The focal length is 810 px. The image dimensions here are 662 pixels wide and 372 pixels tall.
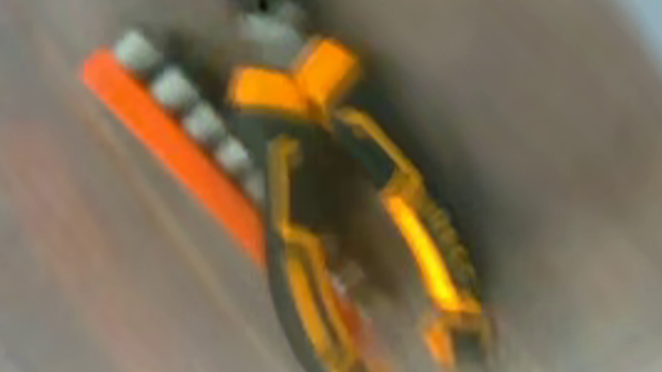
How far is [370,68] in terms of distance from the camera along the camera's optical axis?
0.254 m

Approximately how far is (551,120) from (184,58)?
11.9 cm

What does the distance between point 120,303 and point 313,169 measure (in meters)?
0.090

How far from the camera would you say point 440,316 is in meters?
0.235

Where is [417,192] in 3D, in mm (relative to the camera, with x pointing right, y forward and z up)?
(26, 233, -2)

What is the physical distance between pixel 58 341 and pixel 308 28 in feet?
0.451

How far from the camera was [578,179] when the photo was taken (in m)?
0.244

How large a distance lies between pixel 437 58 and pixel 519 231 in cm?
6.1

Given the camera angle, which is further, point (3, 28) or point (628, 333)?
point (3, 28)

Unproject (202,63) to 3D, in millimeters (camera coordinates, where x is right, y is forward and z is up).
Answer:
(-40, 267, 40)

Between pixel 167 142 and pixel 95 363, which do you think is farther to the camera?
pixel 95 363

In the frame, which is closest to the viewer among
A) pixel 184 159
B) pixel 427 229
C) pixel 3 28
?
pixel 427 229

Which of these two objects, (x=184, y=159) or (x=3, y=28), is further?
(x=3, y=28)

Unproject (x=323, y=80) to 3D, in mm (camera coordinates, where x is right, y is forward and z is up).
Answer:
(-1, 237, 31)

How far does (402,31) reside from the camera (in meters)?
0.250

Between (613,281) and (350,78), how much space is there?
104 millimetres

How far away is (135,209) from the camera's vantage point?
0.281 metres

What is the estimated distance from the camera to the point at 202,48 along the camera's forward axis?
0.874 ft

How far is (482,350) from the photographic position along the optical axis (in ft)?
0.773

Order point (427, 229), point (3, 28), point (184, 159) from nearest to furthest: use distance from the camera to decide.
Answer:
point (427, 229) → point (184, 159) → point (3, 28)

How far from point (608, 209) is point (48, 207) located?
18.5 centimetres

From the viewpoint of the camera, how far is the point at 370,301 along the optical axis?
26.6 cm

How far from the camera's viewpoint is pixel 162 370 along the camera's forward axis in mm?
289
